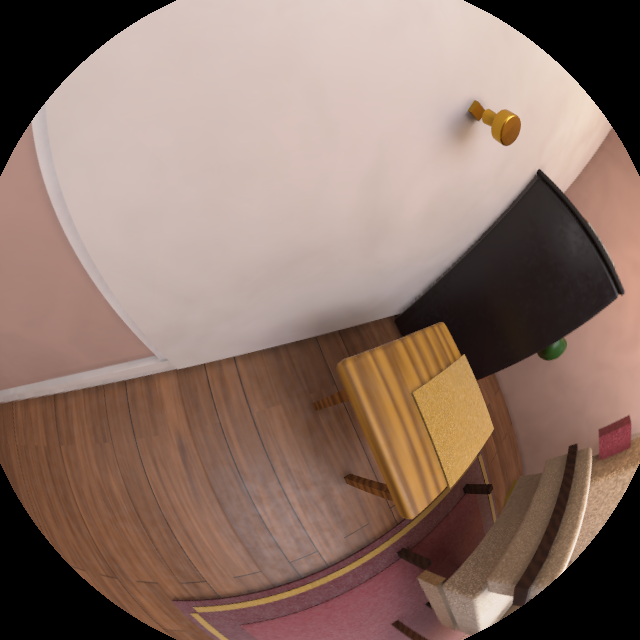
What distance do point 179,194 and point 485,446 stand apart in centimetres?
191.6

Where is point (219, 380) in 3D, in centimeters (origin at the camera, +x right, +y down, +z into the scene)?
(-40.3, 24.2, 75.8)

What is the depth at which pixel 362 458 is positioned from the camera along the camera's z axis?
77.6cm

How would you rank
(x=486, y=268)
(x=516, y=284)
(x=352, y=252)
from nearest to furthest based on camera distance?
(x=352, y=252) < (x=516, y=284) < (x=486, y=268)

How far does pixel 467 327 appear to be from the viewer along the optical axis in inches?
31.17

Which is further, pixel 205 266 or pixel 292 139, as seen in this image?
pixel 205 266

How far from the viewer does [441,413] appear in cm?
44.4

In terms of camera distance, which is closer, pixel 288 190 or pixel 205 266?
pixel 288 190

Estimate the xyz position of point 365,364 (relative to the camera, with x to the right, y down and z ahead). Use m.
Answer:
(0.100, 0.098, 0.452)

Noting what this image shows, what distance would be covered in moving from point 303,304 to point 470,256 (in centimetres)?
72.8

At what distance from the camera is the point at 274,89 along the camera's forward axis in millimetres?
126

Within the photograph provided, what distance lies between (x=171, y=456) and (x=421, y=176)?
1123 millimetres

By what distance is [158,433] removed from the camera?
0.560 m

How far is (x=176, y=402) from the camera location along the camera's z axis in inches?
25.57

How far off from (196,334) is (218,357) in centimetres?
23.3

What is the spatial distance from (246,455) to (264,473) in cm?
9.9

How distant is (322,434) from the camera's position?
785 millimetres

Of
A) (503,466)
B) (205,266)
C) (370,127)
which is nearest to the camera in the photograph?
(370,127)

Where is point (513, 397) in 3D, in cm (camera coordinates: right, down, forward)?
(169.5, 67.9, 120.8)

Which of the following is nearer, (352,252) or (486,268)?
(352,252)

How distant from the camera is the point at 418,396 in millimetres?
447

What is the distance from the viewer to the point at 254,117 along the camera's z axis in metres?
0.152

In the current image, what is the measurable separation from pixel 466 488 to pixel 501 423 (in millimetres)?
770
